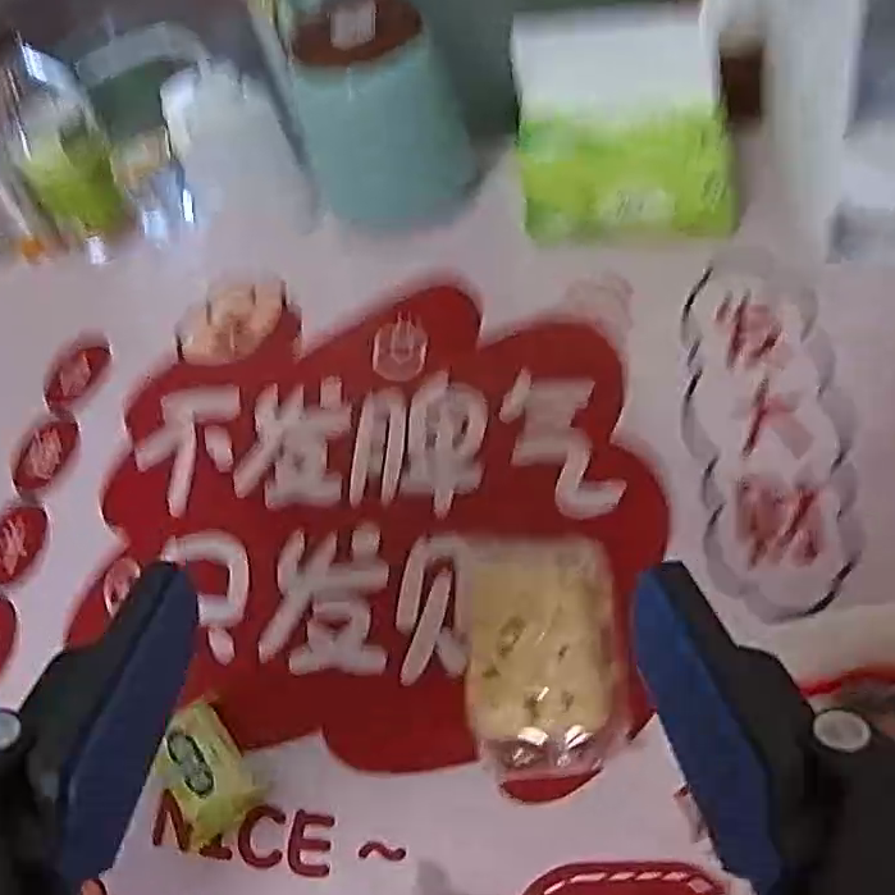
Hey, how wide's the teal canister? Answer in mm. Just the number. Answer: 106
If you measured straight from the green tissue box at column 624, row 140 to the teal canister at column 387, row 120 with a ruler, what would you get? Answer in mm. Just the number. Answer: 143
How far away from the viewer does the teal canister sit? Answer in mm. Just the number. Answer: 461
